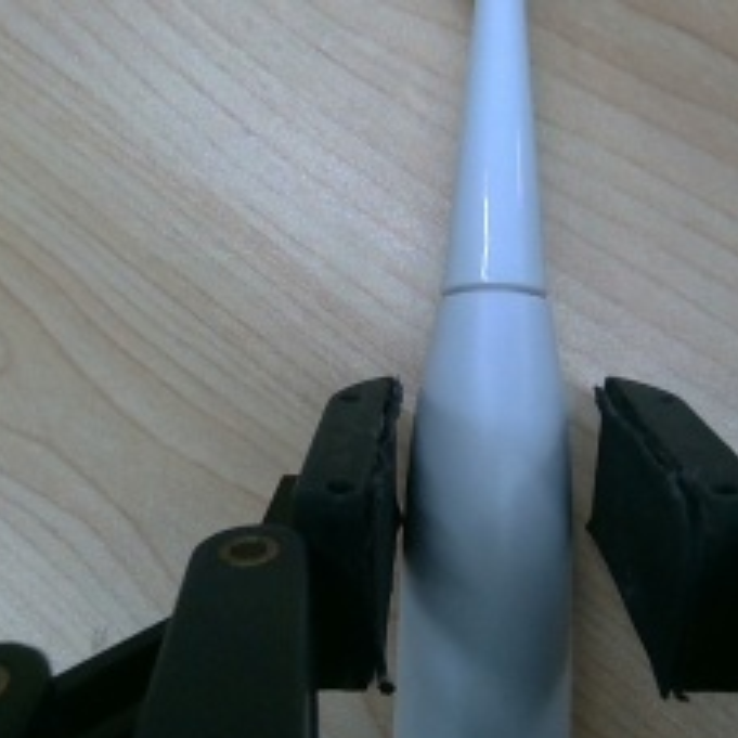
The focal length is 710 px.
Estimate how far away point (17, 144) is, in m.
0.124
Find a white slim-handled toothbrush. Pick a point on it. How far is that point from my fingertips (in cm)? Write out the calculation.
Where the fingertips would meet: pixel (493, 444), depth ≈ 11.2 cm
White slim-handled toothbrush: pixel (482, 580), depth ≈ 8.4 cm
Ahead = object depth - fingertip depth = 8.4 - 11.2 = -2.8 cm
Right of the fingertips ≈ -0.3 cm
Down from the fingertips ≈ 1.4 cm
Straight-line distance = √(ahead² + right² + down²) = √((-2.8)² + (-0.3)² + 1.4²) = 3.1 cm
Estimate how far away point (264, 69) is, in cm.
12.2
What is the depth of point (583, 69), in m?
0.118
